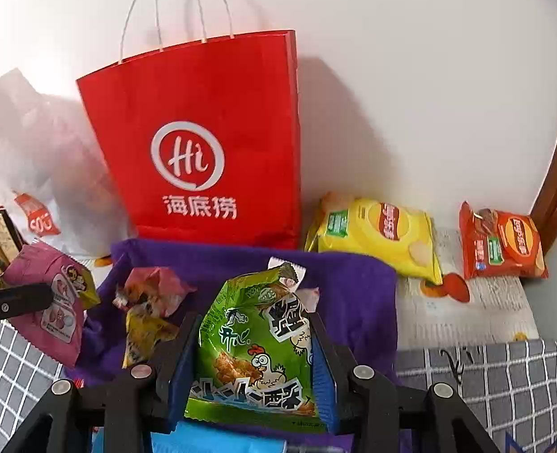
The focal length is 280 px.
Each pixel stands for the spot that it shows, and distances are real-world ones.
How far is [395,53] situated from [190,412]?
388 millimetres

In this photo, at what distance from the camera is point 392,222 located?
353 millimetres

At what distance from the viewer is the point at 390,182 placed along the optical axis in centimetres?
38.5

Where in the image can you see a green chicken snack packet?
[260,347]

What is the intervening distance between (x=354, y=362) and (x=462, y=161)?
392 millimetres

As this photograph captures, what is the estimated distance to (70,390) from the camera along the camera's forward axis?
2.07 inches

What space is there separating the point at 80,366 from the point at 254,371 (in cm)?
25.7

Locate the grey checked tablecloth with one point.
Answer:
(516, 383)

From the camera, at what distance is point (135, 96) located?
22.5 cm

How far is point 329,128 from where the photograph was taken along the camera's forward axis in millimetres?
349

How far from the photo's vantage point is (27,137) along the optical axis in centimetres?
21.9

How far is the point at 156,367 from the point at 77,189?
33.3cm

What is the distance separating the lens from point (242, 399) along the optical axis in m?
0.085

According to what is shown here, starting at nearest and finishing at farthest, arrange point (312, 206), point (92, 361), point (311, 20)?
1. point (92, 361)
2. point (311, 20)
3. point (312, 206)

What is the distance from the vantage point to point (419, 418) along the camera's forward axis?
0.061 metres

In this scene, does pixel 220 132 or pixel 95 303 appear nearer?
pixel 95 303

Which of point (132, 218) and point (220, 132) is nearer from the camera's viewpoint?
point (220, 132)

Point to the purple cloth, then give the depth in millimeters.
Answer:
(354, 294), 297 millimeters

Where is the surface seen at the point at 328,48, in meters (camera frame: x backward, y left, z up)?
(-0.279, -0.064, 0.215)

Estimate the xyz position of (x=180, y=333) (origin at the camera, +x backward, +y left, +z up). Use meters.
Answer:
(-0.093, 0.037, -0.040)
